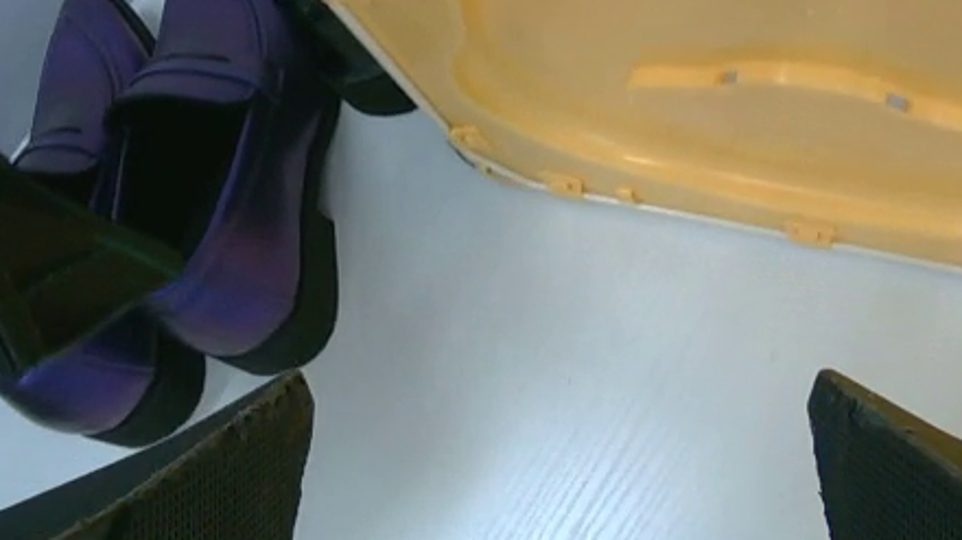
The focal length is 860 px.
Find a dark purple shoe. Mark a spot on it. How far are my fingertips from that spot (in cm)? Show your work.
Where the fingertips would meet: at (555, 393), depth: about 14.9 cm
Dark purple shoe: at (228, 116), depth: about 44.6 cm
Forward = object depth - fingertip depth = 44.6 - 14.9 = 29.7 cm
Right of the fingertips: about -17.5 cm
Down from the fingertips: about -10.3 cm
Straight-line distance = sqrt(forward^2 + right^2 + down^2) = sqrt(29.7^2 + (-17.5)^2 + (-10.3)^2) = 36.0 cm
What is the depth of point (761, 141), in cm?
34.4
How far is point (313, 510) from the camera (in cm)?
44.1
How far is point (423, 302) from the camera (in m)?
0.46
